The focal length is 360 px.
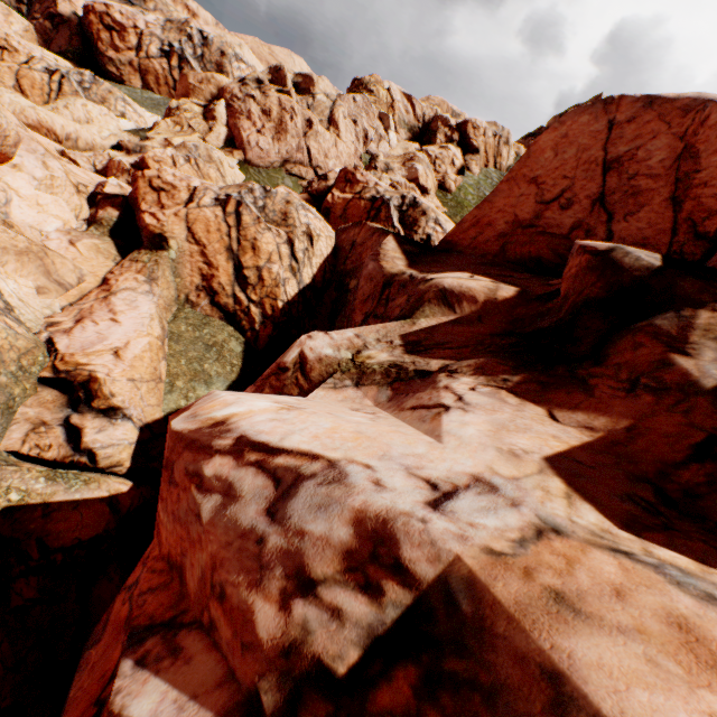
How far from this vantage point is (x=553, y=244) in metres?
20.0

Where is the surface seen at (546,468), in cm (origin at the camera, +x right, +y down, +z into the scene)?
(290, 170, 554)

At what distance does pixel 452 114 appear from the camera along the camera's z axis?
5384 cm

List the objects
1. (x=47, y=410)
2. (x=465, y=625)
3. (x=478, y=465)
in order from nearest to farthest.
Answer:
1. (x=465, y=625)
2. (x=478, y=465)
3. (x=47, y=410)

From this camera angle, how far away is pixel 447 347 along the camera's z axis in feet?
38.9

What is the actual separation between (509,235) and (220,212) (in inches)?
686

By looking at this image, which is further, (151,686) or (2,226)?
(2,226)

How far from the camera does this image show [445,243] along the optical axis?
25125 mm

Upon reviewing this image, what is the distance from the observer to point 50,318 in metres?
14.9

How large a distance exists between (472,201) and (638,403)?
143ft

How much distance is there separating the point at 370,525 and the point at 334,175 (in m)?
33.7

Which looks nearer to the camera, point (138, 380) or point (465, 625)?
point (465, 625)

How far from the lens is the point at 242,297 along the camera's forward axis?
66.3 feet

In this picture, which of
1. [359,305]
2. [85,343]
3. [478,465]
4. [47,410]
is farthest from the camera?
[359,305]

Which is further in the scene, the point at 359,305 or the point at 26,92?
the point at 26,92

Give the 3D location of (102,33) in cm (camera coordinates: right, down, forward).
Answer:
(-4775, -6071, 6688)

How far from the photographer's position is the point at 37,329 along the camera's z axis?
46.4ft

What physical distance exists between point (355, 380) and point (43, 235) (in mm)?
17876

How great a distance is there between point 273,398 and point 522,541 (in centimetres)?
588

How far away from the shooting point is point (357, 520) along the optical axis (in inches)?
160

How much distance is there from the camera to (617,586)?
3.11 m

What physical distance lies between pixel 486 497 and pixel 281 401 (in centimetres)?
476

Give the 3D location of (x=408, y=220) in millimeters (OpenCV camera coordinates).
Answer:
(3826, -10619, 27516)
